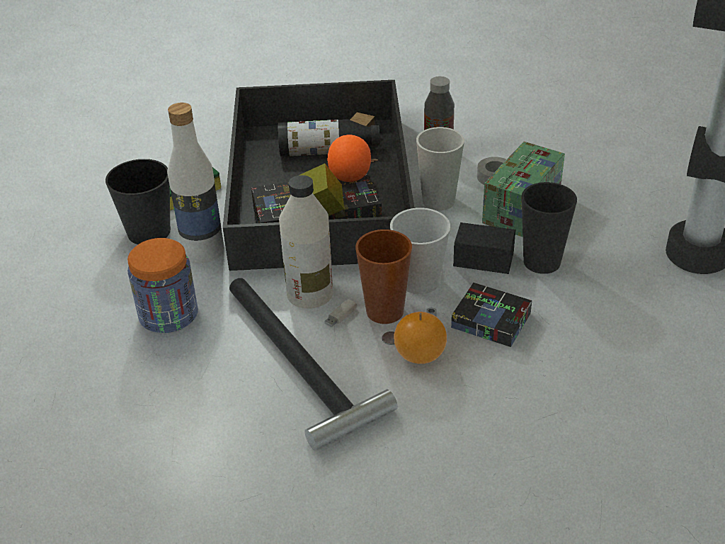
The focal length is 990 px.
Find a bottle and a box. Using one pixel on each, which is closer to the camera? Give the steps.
Bottle: at (320, 135), depth ~ 155.7 cm
Box: at (515, 180), depth ~ 140.2 cm
Compare the depths: 140.2 < 155.7
Answer: box
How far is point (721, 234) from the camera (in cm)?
133.1
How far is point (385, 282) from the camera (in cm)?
123.3
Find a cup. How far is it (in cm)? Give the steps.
Pixel: (425, 253)
Opposite edges: (415, 208), (436, 287)
Span in the image = sqrt((436 - 415)**2 + (287 - 208)**2) = 82 px
Physical span ~ 11.0 cm
Distance = focal length * physical span / span in the image = 990 * 11.0 / 82 = 132.8 cm
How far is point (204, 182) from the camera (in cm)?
131.8
